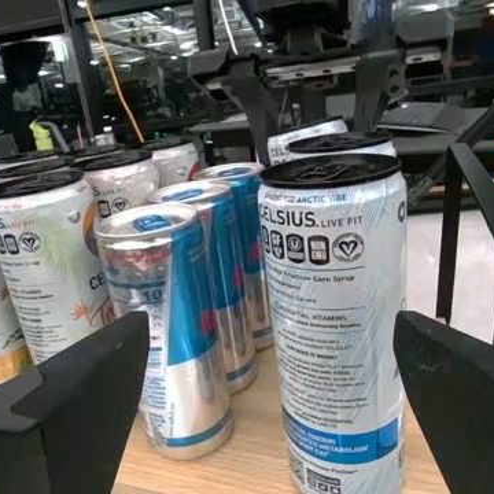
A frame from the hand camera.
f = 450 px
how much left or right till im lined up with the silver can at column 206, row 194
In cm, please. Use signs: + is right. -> -2.3
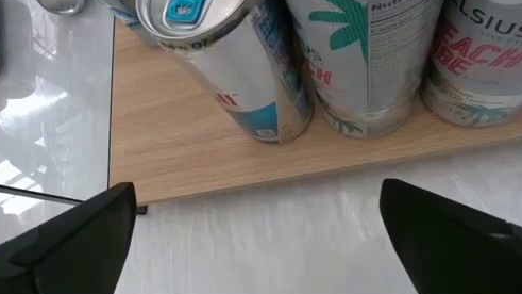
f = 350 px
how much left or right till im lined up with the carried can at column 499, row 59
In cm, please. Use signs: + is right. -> 9.7
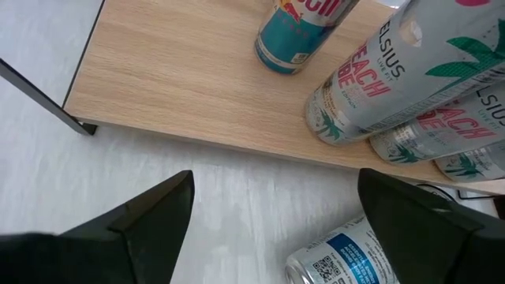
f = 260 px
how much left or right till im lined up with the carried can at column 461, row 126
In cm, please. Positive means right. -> 11.8
